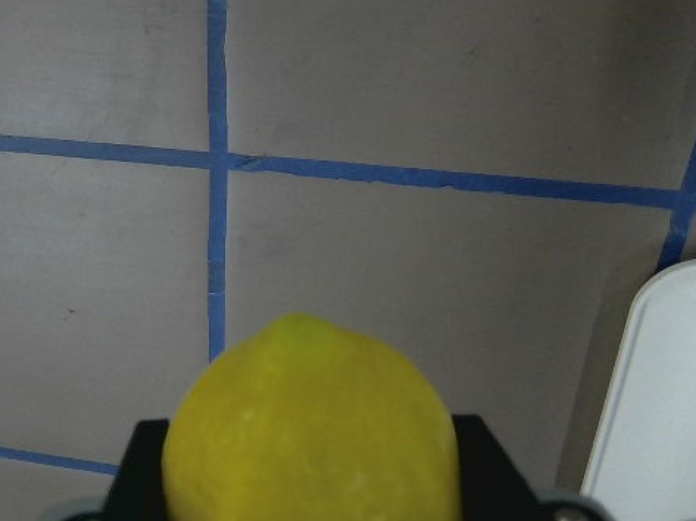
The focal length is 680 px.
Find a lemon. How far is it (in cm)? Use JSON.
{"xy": [309, 443], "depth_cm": 11.3}
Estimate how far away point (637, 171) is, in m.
0.335
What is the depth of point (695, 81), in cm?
31.4
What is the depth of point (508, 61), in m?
0.324
